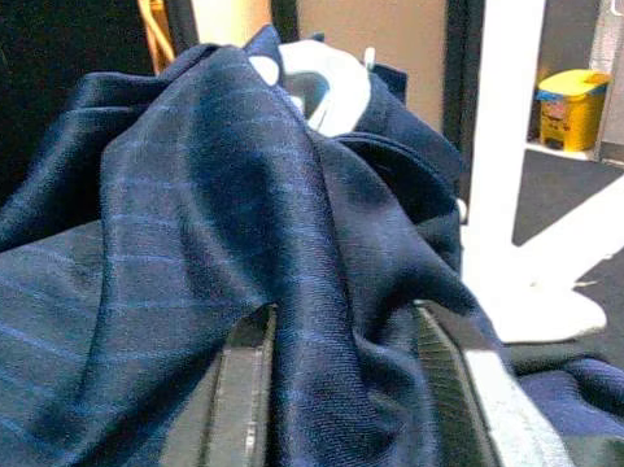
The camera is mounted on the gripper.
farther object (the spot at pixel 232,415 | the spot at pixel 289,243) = the spot at pixel 289,243
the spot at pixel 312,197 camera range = 11.0cm
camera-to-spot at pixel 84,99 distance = 15.5cm
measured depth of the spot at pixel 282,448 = 7.6cm
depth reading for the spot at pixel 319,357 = 9.0cm
